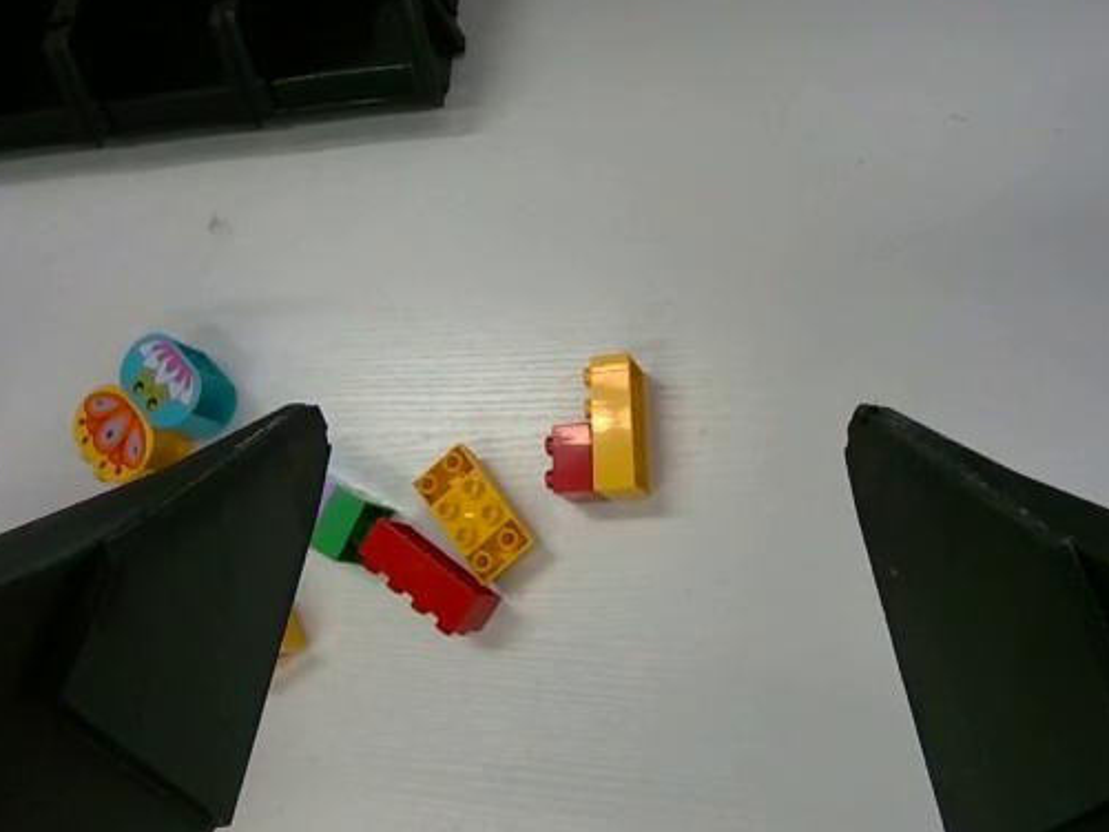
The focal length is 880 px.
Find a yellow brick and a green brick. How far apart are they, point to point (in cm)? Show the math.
Yellow brick: pixel (459, 487), depth ≈ 41.8 cm
Green brick: pixel (346, 521), depth ≈ 41.5 cm
Difference in the image plane ≈ 5.6 cm
Depth difference = 41.8 - 41.5 = 0.3 cm
Total distance = √(difference in the image plane² + depth difference²) = √(5.6² + 0.3²) = 5.6 cm
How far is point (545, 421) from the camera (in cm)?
43.8
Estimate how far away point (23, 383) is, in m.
0.542
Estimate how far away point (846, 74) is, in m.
0.461
